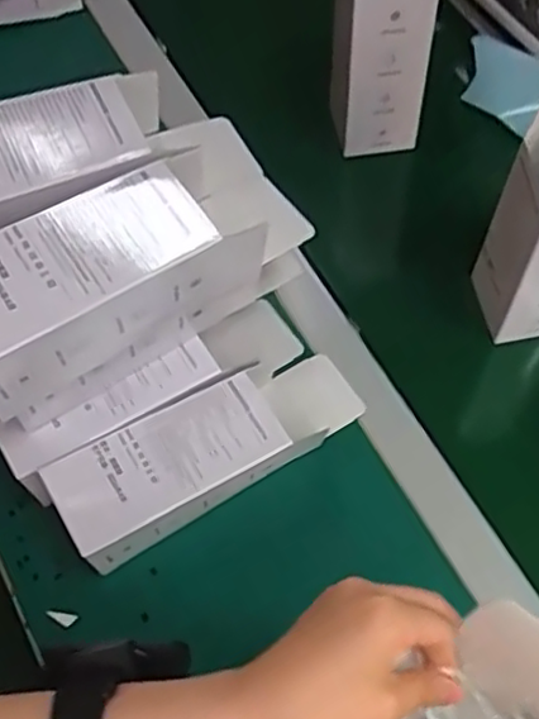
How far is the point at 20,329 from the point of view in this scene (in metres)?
0.428

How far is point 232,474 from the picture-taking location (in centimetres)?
53.0

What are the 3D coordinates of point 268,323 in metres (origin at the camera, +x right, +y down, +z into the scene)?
(0.000, -0.028, 0.665)

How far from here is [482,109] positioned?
79.9 cm

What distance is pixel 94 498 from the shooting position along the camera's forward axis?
51.8 centimetres

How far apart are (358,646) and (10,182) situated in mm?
333

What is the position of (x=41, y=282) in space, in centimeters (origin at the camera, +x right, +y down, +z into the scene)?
(-12.5, -3.9, 44.3)

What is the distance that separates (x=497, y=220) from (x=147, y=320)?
0.989ft

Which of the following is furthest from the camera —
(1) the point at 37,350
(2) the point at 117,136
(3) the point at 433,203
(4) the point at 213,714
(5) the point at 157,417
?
(3) the point at 433,203

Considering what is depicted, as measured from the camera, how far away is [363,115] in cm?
73.9

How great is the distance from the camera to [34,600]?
0.557 meters

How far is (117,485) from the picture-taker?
523mm

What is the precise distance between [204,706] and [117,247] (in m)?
0.258

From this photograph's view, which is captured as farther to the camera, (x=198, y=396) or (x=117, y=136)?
(x=198, y=396)

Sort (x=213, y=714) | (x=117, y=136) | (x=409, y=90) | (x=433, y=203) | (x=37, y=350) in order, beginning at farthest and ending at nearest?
1. (x=433, y=203)
2. (x=409, y=90)
3. (x=117, y=136)
4. (x=37, y=350)
5. (x=213, y=714)

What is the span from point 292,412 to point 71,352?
0.744 ft

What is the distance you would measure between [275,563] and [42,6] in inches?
25.49

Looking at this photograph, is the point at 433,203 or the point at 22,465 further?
the point at 433,203

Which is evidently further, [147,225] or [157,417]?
[157,417]

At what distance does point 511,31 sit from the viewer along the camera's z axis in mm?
816

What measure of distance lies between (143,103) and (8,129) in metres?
0.100

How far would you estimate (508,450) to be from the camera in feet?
3.012

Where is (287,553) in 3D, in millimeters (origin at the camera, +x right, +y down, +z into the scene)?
(14, 147, 564)
